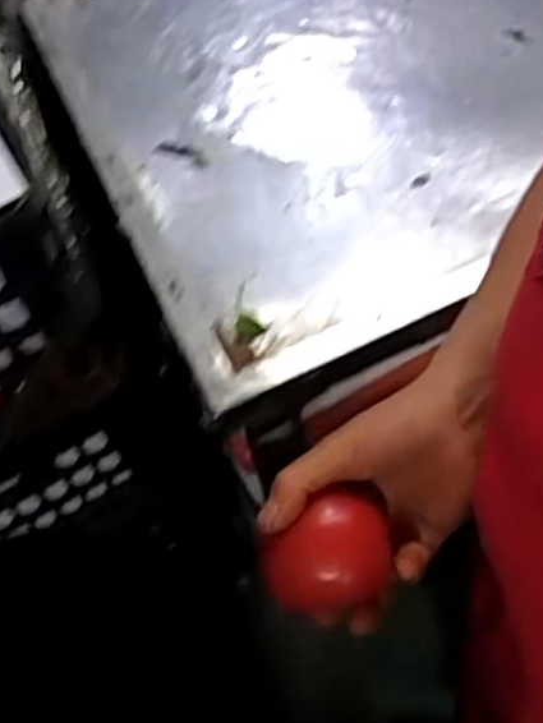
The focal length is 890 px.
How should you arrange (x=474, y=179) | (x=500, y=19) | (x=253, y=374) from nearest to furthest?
(x=253, y=374) < (x=474, y=179) < (x=500, y=19)

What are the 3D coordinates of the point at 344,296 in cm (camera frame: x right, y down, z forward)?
(4.8, -4.2, 58.1)

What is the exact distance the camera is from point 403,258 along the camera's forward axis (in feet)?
1.95

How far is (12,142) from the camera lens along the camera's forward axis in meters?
0.56

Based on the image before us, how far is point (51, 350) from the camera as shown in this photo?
69.5 centimetres

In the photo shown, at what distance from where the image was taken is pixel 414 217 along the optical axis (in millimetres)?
610

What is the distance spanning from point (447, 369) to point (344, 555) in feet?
0.35

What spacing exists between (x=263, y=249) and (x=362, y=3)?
9.80 inches

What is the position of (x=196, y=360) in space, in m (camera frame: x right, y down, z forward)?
(-0.047, -0.001, 0.560)

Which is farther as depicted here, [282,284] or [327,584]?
[282,284]

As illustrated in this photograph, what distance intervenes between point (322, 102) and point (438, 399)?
30.6cm

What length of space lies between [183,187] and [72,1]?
228mm

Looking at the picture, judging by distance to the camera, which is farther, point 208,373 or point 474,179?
point 474,179

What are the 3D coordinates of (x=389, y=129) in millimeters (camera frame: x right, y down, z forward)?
(86, -170, 642)

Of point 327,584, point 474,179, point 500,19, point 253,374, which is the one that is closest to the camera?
point 327,584

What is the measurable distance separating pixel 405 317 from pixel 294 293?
0.08 m

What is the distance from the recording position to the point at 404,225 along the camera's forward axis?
607 millimetres

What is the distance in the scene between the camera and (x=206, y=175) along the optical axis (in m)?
0.65

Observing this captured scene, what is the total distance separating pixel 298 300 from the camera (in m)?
0.58

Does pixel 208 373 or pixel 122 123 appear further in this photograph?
pixel 122 123

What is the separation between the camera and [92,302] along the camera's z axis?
0.67 metres

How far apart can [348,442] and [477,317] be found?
9.5 cm

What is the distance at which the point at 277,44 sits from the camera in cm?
68.6
